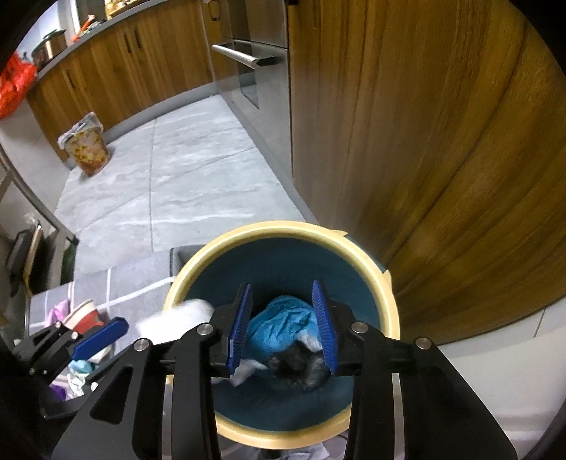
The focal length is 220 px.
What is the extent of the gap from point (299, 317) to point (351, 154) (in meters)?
0.303

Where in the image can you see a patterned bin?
(85,148)

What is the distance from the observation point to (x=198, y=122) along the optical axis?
3.143 feet

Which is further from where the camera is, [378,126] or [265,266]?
[265,266]

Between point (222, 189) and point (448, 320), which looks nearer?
point (448, 320)

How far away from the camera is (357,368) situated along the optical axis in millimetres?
65

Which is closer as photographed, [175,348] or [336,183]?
[175,348]

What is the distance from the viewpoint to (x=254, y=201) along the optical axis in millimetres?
645

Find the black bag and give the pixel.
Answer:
(297, 364)

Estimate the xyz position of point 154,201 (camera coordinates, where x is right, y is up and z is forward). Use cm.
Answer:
(-46.3, 11.3, 67.5)

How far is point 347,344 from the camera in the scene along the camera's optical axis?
0.073 m

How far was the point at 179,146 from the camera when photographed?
2.789 ft

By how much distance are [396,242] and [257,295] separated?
249 mm

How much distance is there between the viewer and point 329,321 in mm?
86

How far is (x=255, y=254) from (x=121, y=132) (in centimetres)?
142.1

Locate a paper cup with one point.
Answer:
(85, 315)

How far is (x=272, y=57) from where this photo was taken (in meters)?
0.305

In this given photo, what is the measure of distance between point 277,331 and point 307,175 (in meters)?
0.308

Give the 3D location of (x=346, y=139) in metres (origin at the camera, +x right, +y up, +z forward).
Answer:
(0.081, 0.121, 0.254)

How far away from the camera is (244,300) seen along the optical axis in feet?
0.332
